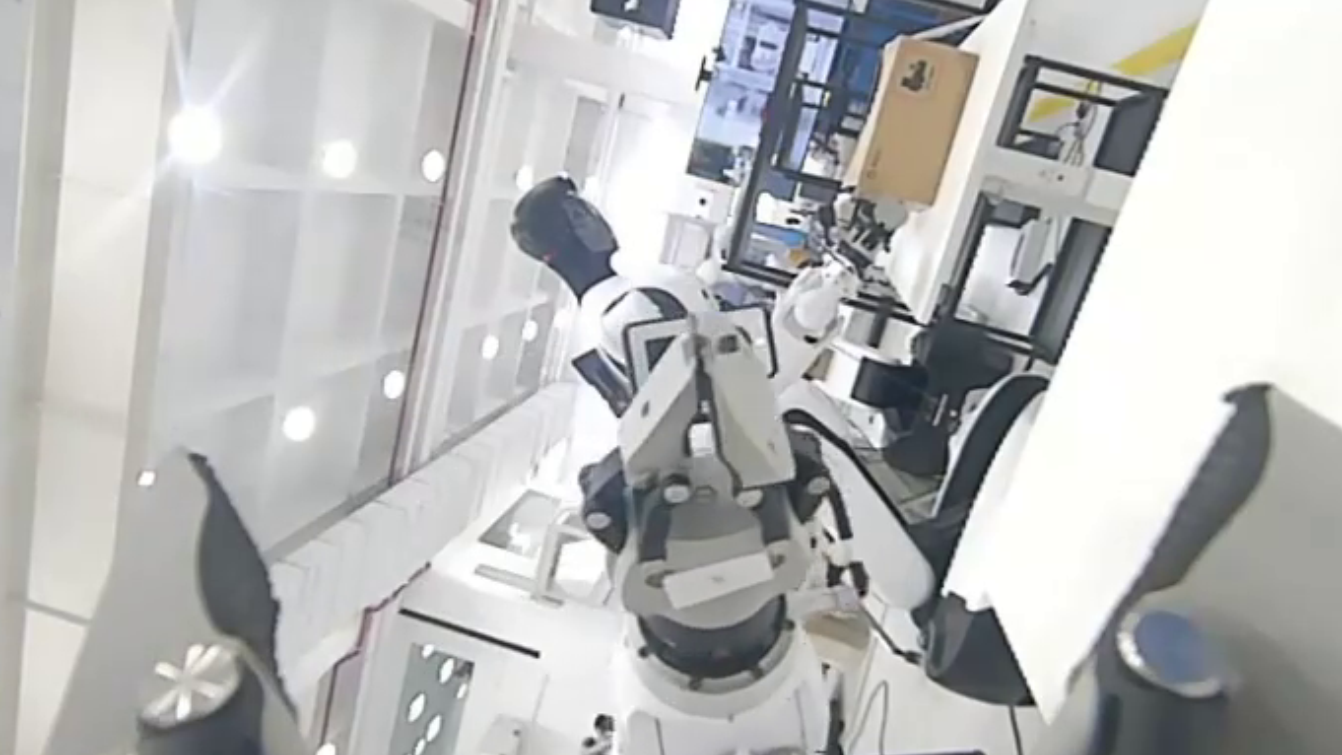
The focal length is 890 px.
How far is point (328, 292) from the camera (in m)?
4.654
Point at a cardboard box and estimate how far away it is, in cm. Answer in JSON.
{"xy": [903, 152], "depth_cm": 177.6}
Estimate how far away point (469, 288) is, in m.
5.608
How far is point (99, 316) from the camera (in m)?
3.333
